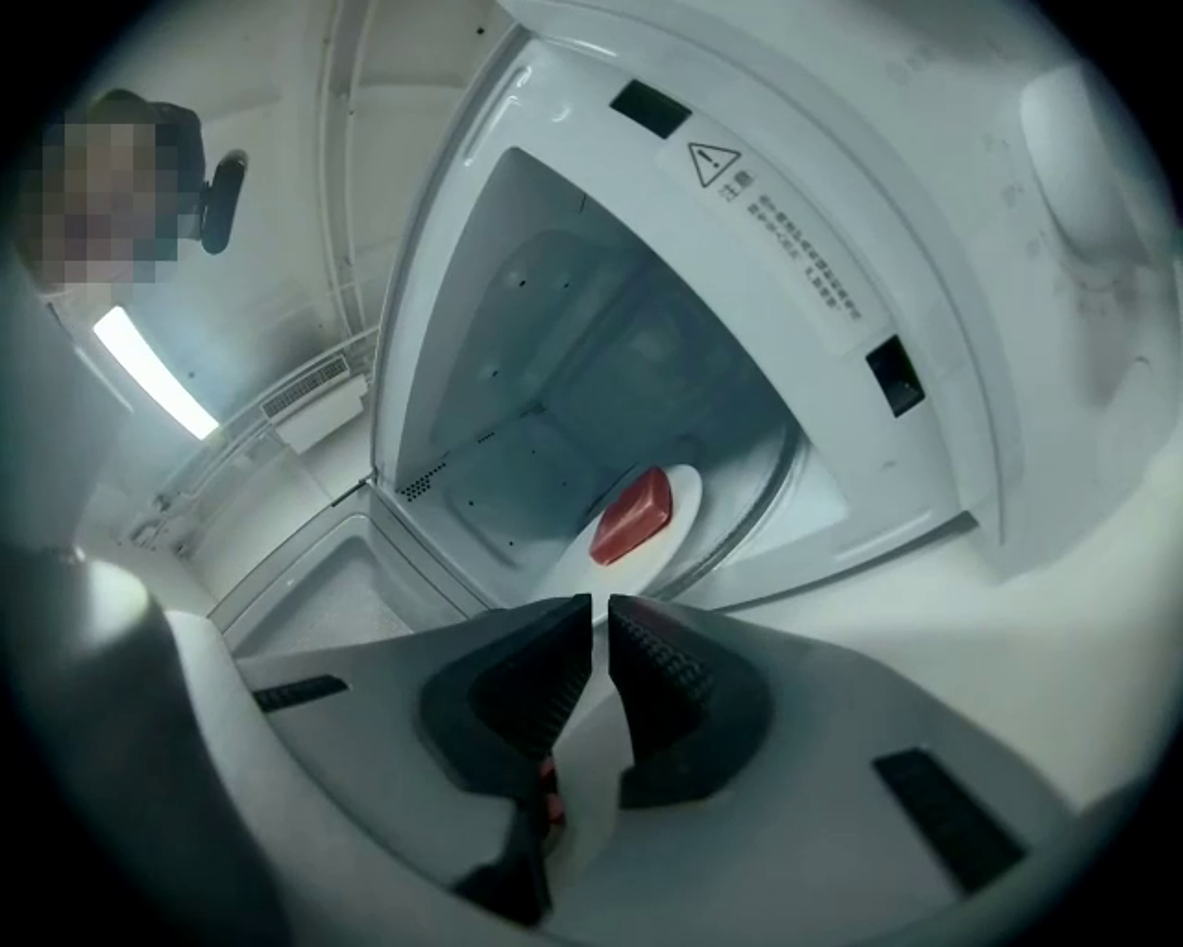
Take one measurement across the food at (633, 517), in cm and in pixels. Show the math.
Actual span ≈ 6.9 cm
Endpoints: (590, 554), (670, 486)
Apparent span = √((670 - 590)² + (554 - 486)²) = 105 px
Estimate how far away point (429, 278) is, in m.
0.10
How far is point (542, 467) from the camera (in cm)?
39.1
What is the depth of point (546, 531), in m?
0.34
